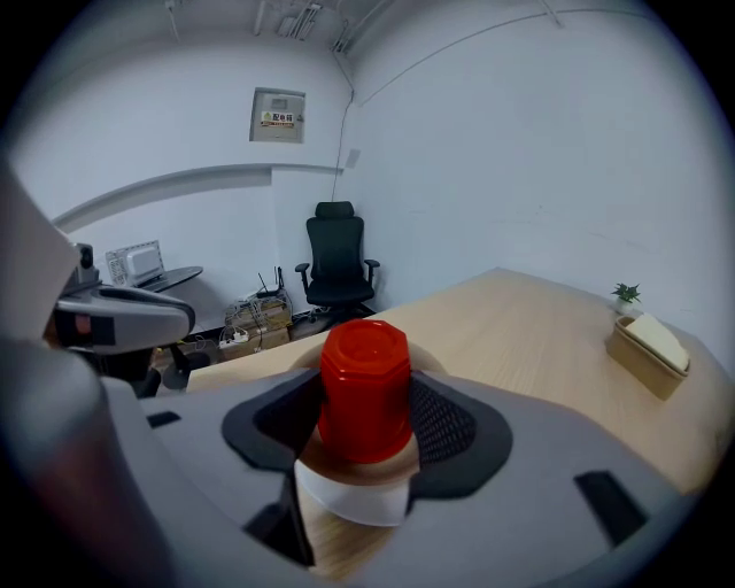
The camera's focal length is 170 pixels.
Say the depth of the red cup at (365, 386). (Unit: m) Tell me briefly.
Approximately 0.060 metres.

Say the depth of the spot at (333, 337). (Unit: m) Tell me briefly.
Approximately 0.080 metres.

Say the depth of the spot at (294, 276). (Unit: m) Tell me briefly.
Approximately 1.592 metres.

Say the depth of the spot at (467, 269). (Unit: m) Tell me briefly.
Approximately 0.858 metres.

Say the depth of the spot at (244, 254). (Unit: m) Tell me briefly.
Approximately 1.328 metres.

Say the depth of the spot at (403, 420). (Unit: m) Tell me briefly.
Approximately 0.069 metres.

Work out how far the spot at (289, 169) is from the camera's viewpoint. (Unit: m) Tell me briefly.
Roughly 1.298 metres.

